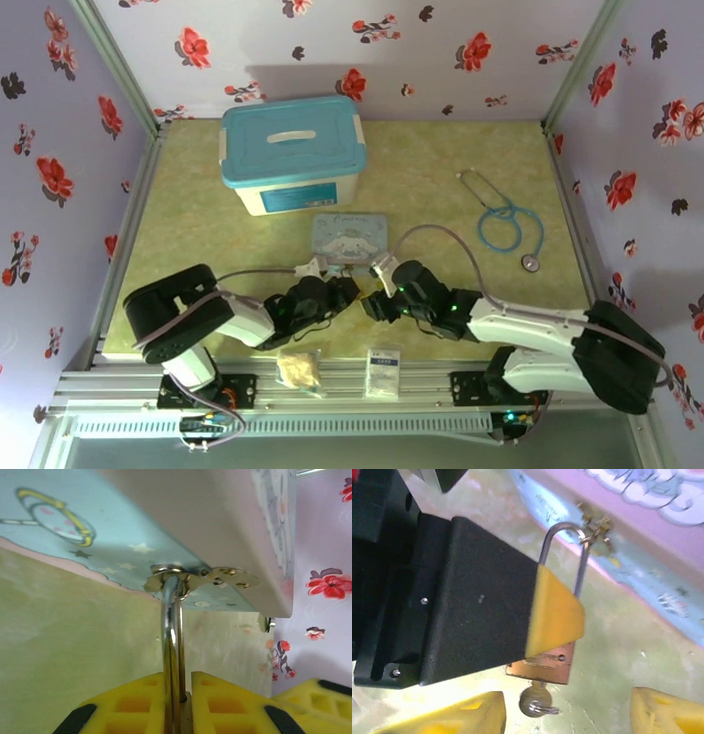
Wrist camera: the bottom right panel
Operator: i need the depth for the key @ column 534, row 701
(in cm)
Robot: ~13.0 cm
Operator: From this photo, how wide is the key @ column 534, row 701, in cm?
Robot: ~1.6 cm
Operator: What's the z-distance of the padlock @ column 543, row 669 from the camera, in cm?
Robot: ~12.2 cm
